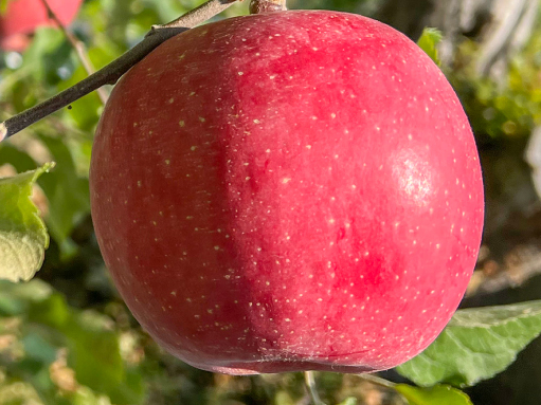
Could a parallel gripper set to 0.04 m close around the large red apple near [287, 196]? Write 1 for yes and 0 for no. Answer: 0
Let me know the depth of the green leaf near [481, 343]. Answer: about 0.261 m
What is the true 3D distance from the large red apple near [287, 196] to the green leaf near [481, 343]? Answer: about 0.089 m
